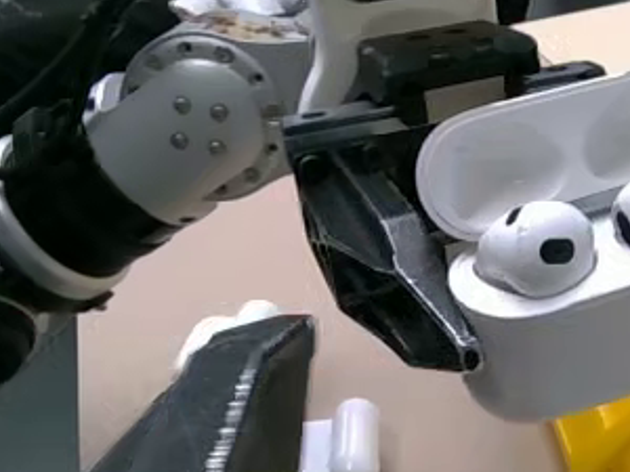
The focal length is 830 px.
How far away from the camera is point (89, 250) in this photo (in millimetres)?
301

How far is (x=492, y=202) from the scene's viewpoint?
0.14 m

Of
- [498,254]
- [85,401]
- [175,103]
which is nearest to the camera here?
[498,254]

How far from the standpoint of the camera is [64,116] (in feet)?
0.93

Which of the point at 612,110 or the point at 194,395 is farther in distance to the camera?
the point at 612,110

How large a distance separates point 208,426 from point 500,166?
0.265 feet

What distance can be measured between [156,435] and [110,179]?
0.730 feet

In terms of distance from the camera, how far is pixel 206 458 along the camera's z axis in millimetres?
67

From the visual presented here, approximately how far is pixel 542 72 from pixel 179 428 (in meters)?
0.14

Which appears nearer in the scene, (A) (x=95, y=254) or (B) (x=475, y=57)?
(B) (x=475, y=57)

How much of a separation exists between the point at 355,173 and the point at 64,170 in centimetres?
14.2

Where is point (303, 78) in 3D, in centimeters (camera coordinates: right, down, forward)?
(-0.3, -4.8, 26.3)

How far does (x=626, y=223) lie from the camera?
12.8cm

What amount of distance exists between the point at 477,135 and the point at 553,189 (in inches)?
0.62

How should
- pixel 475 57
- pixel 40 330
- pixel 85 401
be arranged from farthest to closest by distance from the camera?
pixel 85 401, pixel 40 330, pixel 475 57

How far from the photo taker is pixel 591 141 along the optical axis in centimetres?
13.5

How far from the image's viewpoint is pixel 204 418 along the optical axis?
0.234 feet

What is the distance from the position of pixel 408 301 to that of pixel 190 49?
0.498 feet

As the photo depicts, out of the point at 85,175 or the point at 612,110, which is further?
the point at 85,175

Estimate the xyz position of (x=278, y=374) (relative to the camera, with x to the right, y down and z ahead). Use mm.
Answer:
(-4, 14, 83)

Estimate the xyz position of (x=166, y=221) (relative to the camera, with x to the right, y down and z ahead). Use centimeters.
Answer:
(-5.0, -0.5, 29.6)

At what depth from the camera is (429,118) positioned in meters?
0.18

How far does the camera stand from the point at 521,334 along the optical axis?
0.12 meters
